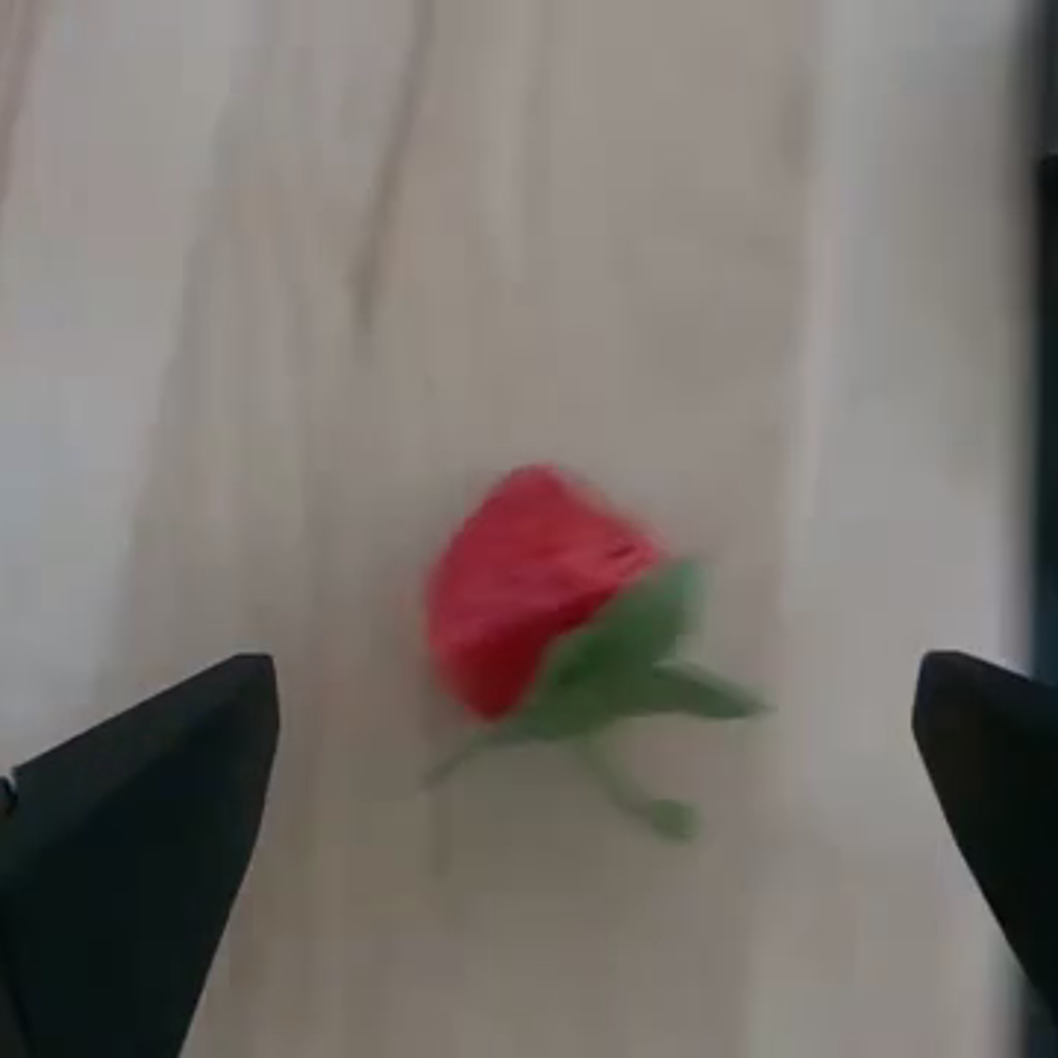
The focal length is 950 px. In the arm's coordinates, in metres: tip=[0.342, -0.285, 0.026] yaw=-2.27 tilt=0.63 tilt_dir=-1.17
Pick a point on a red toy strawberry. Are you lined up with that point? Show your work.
Red toy strawberry: at (559, 598)
Going straight down, the gripper lands at: (596, 704)
Error right in the image ≈ -0.005 m
Error up in the image ≈ 0.013 m
Image right, in the arm's axes = (cos(yaw), sin(yaw)) = (cos(-2.27), sin(-2.27)) = (-0.644, -0.765)
Image up, in the arm's axes = (-sin(yaw), cos(yaw)) = (0.765, -0.644)
Move = error right × image right + error up × image up = -0.005 × (-0.644, -0.765) + 0.013 × (0.765, -0.644) = (0.013, -0.005) m
Goal = tip + move = (0.342, -0.285) + (0.013, -0.005) = (0.355, -0.290) m
Distance to move = √(0.013² + (-0.005)²) = 0.014 m
Lined up (within 0.02 m)? 0.014 < 0.02, so yes
